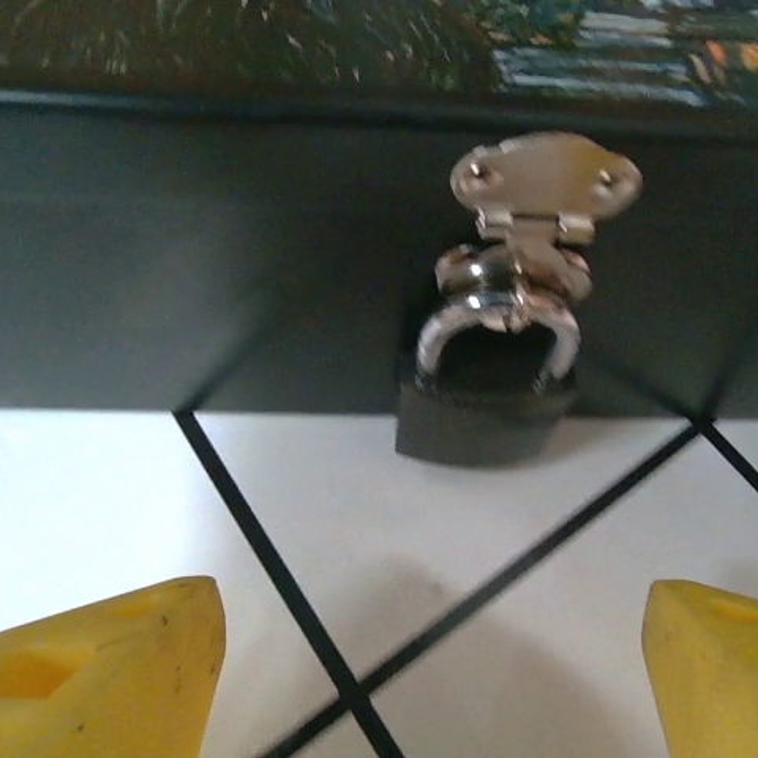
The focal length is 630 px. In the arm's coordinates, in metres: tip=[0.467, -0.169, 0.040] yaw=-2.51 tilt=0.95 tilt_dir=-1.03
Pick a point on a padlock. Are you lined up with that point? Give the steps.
Padlock: pixel (484, 419)
Spot straight below the gripper: (412, 633)
Offset right in the image ≈ 0.010 m
Offset up in the image ≈ 0.034 m
Image right, in the arm's axes = (cos(yaw), sin(yaw)) = (cos(-2.51), sin(-2.51)) = (-0.807, -0.590)
Image up, in the arm's axes = (-sin(yaw), cos(yaw)) = (0.590, -0.807)
Move = offset right × image right + offset up × image up = 0.010 × (-0.807, -0.590) + 0.034 × (0.590, -0.807) = (0.012, -0.033) m
Goal = tip + move = (0.467, -0.169) + (0.012, -0.033) = (0.479, -0.202) m
Length of the move = √(0.012² + (-0.033)²) = 0.035 m
Lined up (within 0.02 m)? 0.035 ≥ 0.02, so no
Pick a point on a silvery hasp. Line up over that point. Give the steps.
Silvery hasp: pixel (544, 182)
Spot straight below the gripper: (412, 633)
Offset right in the image ≈ 0.008 m
Offset up in the image ≈ 0.044 m
Image right, in the arm's axes = (cos(yaw), sin(yaw)) = (cos(-2.51), sin(-2.51)) = (-0.807, -0.590)
Image up, in the arm's axes = (-sin(yaw), cos(yaw)) = (0.590, -0.807)
Move = offset right × image right + offset up × image up = 0.008 × (-0.807, -0.590) + 0.044 × (0.590, -0.807) = (0.020, -0.040) m
Goal = tip + move = (0.467, -0.169) + (0.020, -0.040) = (0.487, -0.209) m
Length of the move = √(0.020² + (-0.040)²) = 0.045 m
Lined up before moving (within 0.02 m)? 0.045 ≥ 0.02, so no
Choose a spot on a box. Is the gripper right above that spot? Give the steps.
Box: pixel (160, 269)
Spot straight below the gripper: (412, 633)
Offset right in the image ≈ -0.044 m
Offset up in the image ≈ 0.045 m
Image right, in the arm's axes = (cos(yaw), sin(yaw)) = (cos(-2.51), sin(-2.51)) = (-0.807, -0.590)
Image up, in the arm's axes = (-sin(yaw), cos(yaw)) = (0.590, -0.807)
Move = offset right × image right + offset up × image up = -0.044 × (-0.807, -0.590) + 0.045 × (0.590, -0.807) = (0.062, -0.010) m
Goal = tip + move = (0.467, -0.169) + (0.062, -0.010) = (0.529, -0.179) m
Length of the move = √(0.062² + (-0.010)²) = 0.063 m
Lined up (within 0.02 m)? 0.063 ≥ 0.02, so no
